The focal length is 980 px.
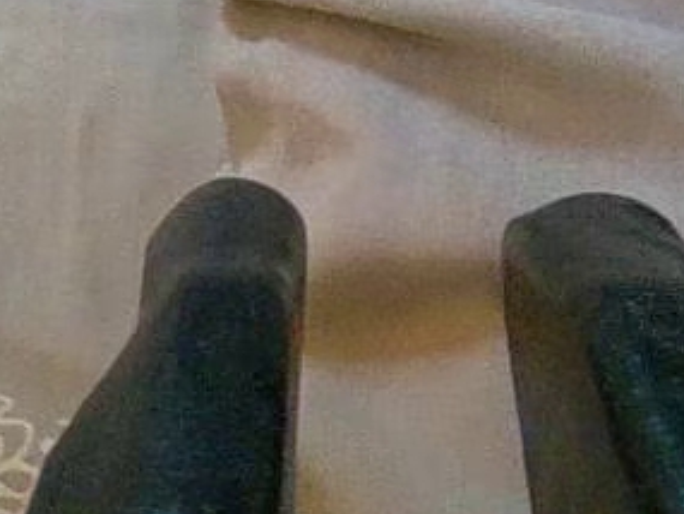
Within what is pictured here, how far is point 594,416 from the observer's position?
0.235 ft

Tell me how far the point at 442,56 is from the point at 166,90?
14.3 centimetres

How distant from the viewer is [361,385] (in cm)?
15.3

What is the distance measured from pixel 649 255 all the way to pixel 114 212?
0.212m

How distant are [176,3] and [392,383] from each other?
180mm

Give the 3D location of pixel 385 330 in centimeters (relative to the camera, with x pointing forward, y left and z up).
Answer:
(15.2, -0.7, -1.1)

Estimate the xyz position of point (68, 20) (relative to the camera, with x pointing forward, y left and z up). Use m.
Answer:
(0.292, 0.084, 0.073)

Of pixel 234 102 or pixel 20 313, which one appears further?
pixel 20 313

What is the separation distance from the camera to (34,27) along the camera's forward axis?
11.52 inches

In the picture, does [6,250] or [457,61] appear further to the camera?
[6,250]

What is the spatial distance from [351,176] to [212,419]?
0.330ft

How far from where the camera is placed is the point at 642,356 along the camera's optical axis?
70 millimetres

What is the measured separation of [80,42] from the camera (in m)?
0.290

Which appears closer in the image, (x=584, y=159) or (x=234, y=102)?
(x=584, y=159)

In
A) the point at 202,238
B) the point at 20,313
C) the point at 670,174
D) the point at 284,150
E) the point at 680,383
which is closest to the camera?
the point at 680,383

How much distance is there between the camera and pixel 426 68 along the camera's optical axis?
6.28 inches

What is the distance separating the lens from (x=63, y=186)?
0.277 meters

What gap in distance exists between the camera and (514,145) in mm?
149

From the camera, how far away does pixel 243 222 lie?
0.304 ft

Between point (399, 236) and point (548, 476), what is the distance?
7.0cm

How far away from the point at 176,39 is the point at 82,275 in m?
0.076

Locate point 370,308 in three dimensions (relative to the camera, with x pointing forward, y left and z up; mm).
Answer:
(154, -5, -8)

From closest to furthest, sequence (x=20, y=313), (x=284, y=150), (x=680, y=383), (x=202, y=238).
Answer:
(x=680, y=383)
(x=202, y=238)
(x=284, y=150)
(x=20, y=313)
